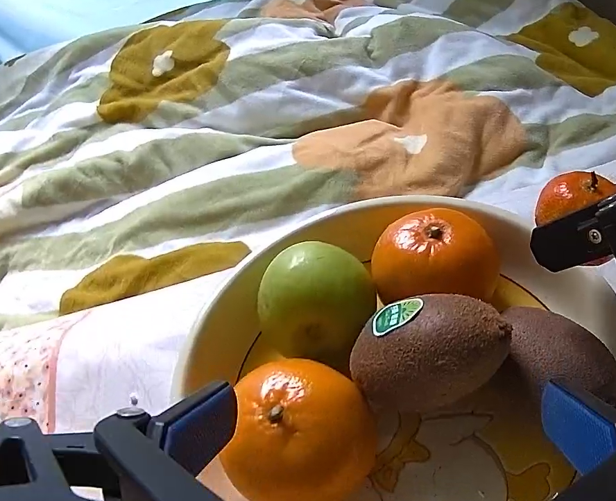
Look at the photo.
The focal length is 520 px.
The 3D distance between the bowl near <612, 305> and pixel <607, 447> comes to 12.7 cm.
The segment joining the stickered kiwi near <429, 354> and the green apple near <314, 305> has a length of 5.6 cm.
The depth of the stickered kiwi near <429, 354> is 17.7 cm.
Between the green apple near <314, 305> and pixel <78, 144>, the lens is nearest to the green apple near <314, 305>.
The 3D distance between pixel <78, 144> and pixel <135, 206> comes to 23.6 cm.
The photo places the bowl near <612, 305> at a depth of 19.5 cm.
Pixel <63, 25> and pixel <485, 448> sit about 146.7 cm from each other.
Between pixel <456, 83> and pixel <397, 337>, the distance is 56.6 cm.
